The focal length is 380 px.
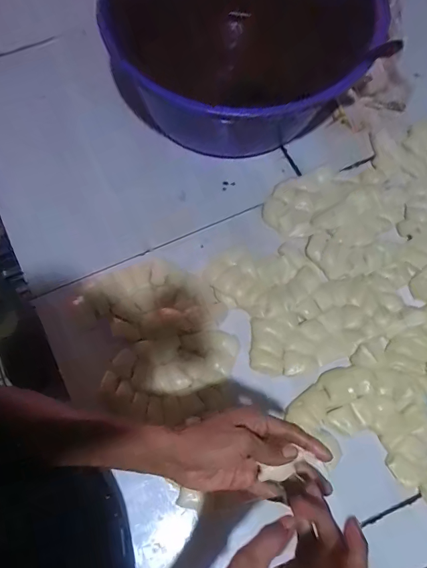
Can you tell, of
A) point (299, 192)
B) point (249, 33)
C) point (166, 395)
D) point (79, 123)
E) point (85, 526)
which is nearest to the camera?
point (85, 526)

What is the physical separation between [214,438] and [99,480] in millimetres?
233

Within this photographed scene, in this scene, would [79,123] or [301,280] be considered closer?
[301,280]

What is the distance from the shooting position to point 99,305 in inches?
22.77

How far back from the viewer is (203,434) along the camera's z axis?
0.32m

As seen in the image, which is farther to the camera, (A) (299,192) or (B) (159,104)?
(A) (299,192)

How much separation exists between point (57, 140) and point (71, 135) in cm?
8.7

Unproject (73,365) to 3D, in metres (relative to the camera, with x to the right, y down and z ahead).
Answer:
(-0.212, 0.125, 0.544)

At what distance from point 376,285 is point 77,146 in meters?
0.82

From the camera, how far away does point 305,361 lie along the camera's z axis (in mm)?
577

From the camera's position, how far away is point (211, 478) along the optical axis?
12.83 inches

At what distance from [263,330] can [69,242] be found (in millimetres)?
952

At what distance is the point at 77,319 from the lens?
1.874 ft

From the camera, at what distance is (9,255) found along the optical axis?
0.81m

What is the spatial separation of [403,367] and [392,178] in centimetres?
33.1

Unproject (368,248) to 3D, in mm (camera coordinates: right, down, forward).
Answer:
(244, -48, 659)

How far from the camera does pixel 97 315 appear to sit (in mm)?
572

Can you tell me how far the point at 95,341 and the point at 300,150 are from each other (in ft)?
1.64

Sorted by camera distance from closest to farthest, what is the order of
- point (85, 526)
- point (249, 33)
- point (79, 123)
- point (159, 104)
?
point (85, 526) < point (159, 104) < point (249, 33) < point (79, 123)

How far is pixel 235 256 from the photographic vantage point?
0.63 meters

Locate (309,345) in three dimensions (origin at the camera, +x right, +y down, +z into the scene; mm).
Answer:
(142, 99, 586)

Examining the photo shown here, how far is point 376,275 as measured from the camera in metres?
0.64
